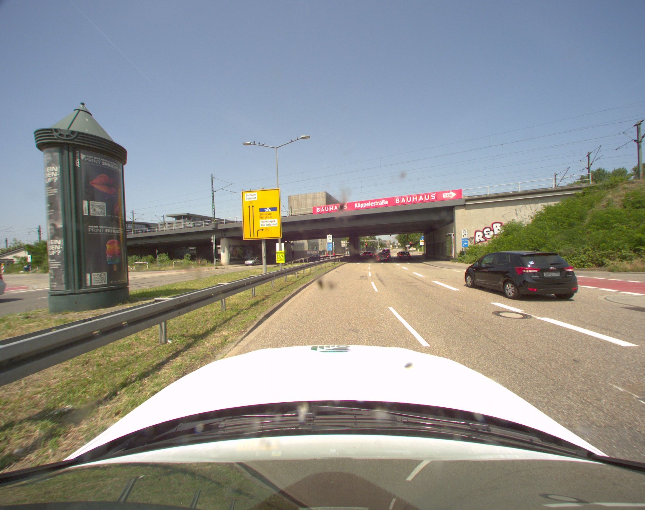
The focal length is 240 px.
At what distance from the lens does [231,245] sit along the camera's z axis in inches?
1681

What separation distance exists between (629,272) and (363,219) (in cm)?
2320

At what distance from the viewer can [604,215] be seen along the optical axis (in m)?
16.2

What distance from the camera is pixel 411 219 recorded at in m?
29.9

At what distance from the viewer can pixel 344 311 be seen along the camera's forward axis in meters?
6.64

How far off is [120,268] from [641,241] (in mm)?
24735

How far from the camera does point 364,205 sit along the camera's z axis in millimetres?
30149

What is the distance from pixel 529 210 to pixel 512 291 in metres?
21.7

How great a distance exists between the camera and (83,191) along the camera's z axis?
600 centimetres

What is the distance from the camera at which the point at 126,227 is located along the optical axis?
7119 millimetres

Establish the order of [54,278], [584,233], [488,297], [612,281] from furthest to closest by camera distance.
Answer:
[584,233] > [612,281] > [488,297] > [54,278]

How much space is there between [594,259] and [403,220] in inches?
690

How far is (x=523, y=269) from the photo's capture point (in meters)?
7.51

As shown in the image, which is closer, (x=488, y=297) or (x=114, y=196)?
(x=114, y=196)

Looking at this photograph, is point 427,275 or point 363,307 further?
point 427,275

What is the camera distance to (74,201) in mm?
5860

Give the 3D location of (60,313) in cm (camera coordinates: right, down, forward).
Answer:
(-644, 144, 584)

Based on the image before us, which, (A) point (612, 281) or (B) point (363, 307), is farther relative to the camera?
(A) point (612, 281)

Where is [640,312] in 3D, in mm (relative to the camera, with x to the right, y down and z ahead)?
(7786, 1440, 6001)

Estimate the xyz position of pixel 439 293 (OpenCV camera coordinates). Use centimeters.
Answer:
(442, 155, 948)

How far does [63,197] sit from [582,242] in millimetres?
25453

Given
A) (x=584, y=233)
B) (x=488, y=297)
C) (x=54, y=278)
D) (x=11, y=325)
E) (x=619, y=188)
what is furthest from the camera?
(x=619, y=188)

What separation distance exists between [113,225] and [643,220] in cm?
2587
